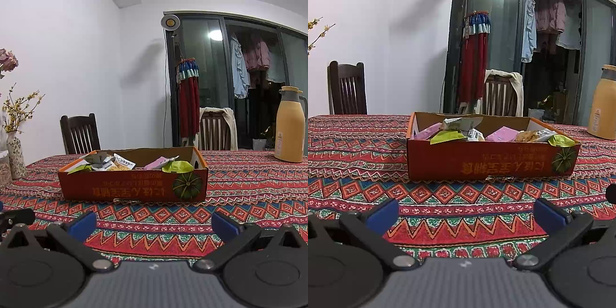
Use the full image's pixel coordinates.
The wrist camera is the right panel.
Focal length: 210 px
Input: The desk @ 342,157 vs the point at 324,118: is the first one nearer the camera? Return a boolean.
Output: true
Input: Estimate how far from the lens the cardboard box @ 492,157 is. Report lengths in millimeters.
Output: around 342 mm
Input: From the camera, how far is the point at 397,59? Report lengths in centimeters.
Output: around 179 cm
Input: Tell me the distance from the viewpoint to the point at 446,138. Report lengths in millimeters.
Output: around 315 mm
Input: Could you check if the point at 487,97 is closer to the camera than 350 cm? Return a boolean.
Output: true
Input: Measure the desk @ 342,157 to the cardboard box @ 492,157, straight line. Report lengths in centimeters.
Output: around 30 cm
